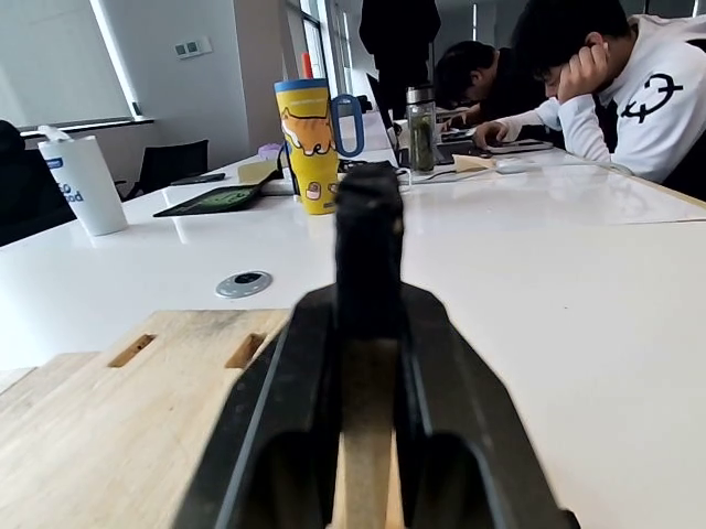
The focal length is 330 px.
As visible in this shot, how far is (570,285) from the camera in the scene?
288 millimetres

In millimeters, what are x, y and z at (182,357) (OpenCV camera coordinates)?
(-114, 50, 216)

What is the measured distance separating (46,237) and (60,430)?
2.233 feet

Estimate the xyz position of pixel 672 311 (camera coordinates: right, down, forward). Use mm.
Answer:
(227, 23, 242)

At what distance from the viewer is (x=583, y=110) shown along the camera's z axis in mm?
759

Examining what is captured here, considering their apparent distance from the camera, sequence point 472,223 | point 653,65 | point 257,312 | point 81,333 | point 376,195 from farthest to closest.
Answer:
point 653,65, point 472,223, point 81,333, point 257,312, point 376,195

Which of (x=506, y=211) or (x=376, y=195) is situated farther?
(x=506, y=211)

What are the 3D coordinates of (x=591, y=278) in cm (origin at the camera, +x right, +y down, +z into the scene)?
(20.4, -0.2, 29.5)

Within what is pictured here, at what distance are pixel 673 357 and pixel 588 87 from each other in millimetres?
778

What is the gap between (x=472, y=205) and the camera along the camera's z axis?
531 mm

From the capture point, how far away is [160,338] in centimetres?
23.9

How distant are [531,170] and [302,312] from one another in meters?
0.76

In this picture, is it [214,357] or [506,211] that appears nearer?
[214,357]

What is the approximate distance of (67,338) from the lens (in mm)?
301

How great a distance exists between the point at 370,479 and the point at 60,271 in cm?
56.6

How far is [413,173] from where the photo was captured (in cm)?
80.6

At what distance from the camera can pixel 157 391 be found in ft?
0.63

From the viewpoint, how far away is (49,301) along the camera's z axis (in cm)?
37.8

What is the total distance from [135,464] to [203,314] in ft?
0.42

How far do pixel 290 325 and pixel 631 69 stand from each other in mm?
1017

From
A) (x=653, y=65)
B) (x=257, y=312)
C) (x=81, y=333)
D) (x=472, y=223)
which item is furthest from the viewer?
(x=653, y=65)

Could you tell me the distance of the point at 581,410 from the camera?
179 millimetres

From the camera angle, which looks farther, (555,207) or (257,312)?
(555,207)
